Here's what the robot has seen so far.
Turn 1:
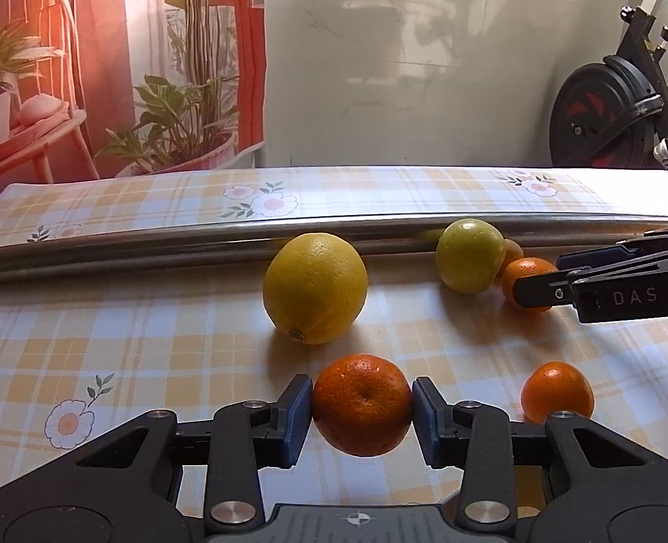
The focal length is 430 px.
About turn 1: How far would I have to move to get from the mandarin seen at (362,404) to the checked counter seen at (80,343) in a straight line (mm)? 191 mm
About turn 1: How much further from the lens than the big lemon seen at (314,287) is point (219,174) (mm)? 189 mm
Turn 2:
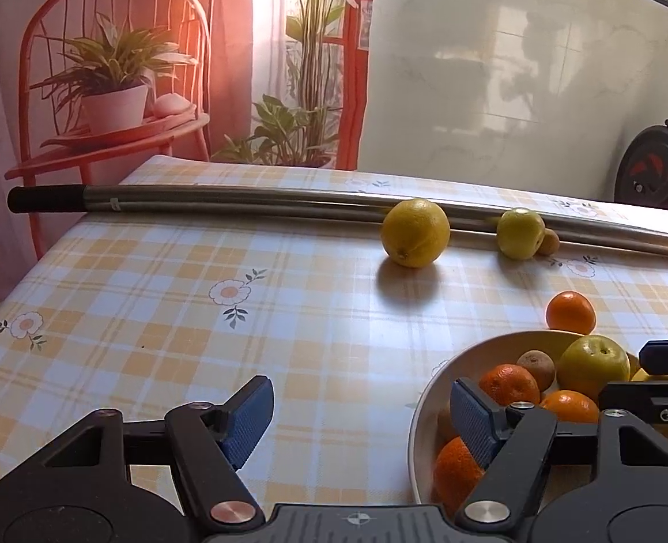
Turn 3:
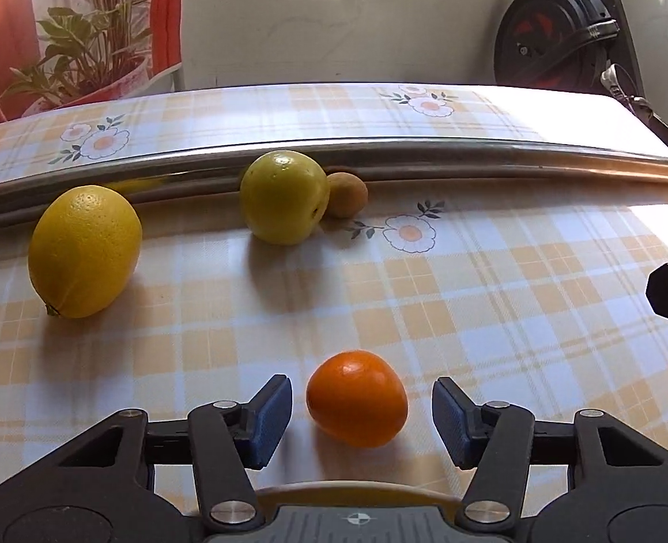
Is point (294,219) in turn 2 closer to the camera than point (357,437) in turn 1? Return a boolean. False
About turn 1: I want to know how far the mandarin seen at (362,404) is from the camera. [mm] 132 mm
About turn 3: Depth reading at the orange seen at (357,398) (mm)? 150 mm
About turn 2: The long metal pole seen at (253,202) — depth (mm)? 407 mm
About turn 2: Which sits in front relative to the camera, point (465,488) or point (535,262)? Point (465,488)
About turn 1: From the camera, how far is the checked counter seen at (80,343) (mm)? 229 mm
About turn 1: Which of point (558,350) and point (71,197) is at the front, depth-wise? Point (558,350)
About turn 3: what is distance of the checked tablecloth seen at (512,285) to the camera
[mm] 228 mm
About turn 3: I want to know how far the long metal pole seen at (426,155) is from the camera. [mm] 260 mm
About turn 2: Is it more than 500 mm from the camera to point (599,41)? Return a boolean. True
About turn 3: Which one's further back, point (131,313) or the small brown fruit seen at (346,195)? The small brown fruit seen at (346,195)
